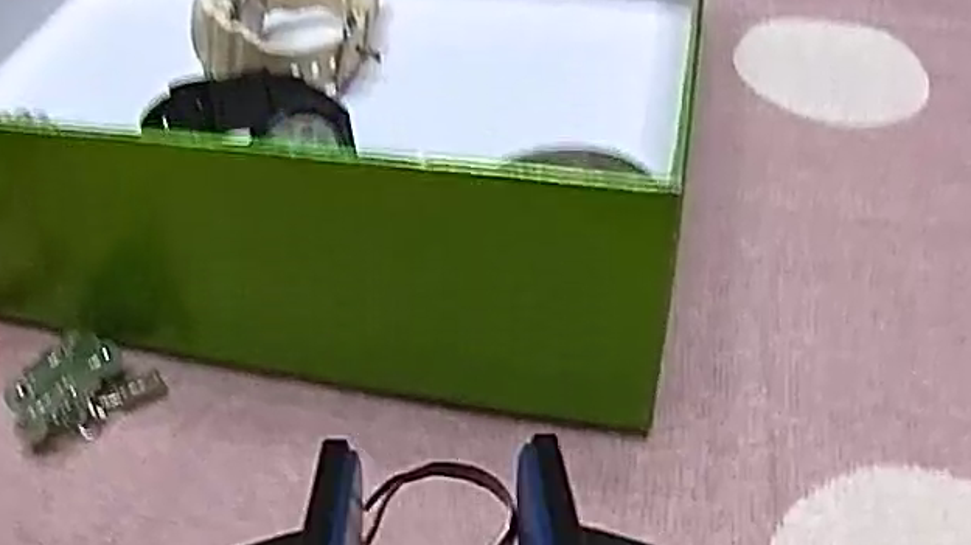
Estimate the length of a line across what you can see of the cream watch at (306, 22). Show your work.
Real size ~ 6.1 cm
Endpoints: (195, 9), (372, 31)
Size in the image = sqrt((372 - 195)**2 + (31 - 9)**2) = 178 px
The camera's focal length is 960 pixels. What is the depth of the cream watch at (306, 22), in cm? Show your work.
Distance = focal length * real size / size in the image = 960 * 6.1 / 178 = 32.9 cm
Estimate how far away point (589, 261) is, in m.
0.18
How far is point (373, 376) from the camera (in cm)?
22.5
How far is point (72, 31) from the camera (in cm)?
38.1
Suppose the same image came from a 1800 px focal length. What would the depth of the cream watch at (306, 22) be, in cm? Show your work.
Distance = focal length * real size / size in the image = 1800 * 6.1 / 178 = 61.7 cm
